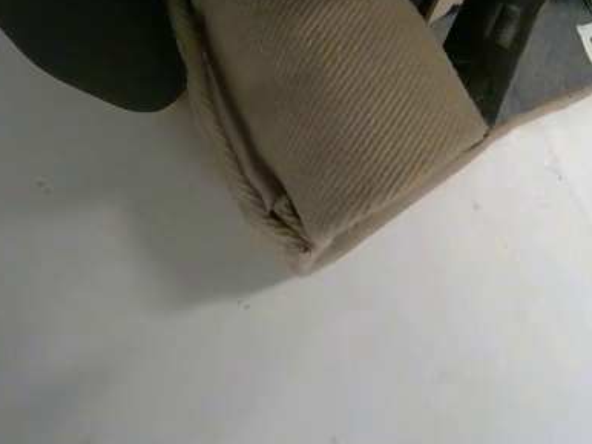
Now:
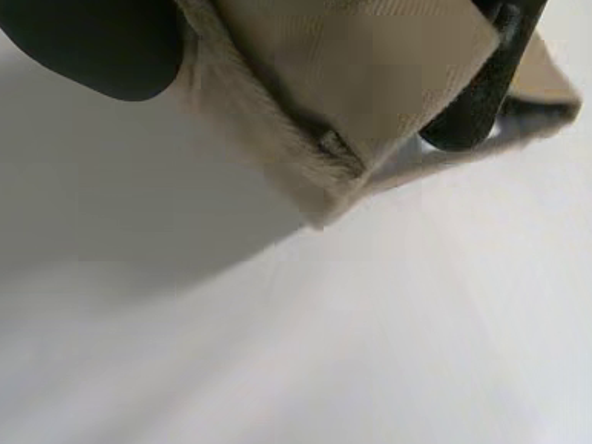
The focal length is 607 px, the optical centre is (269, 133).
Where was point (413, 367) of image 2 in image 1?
[589, 437]
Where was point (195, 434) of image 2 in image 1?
out of view
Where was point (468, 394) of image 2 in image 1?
out of view
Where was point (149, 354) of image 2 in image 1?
out of view
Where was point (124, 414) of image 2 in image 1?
out of view
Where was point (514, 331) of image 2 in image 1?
out of view
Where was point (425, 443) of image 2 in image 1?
out of view
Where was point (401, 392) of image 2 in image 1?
out of view
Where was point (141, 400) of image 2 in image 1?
out of view
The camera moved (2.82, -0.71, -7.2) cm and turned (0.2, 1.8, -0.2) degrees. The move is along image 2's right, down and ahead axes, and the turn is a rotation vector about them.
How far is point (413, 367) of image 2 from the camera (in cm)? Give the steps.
Match in image 1: (589, 437)
Lens distortion: small
Without the rotation = (589, 437) rotated by (-0.2, -1.8, 0.2) degrees = (565, 436)
Parallax in x = 565 - 413 = 152 px
Pixels from centre = 565 - 269 = 296 px
Depth = (focal length × move right - pixels from centre × move ahead) / parallax = (607 × 2.82 - 296 × (-7.2)) / 152 = (1711.74 - (-2131.2)) / 152 = 3842.94 / 152 = 25.3 cm
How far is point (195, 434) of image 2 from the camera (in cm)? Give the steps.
Match in image 1: out of view, so can't triangulate
Estimated depth ≈ 19.1 cm
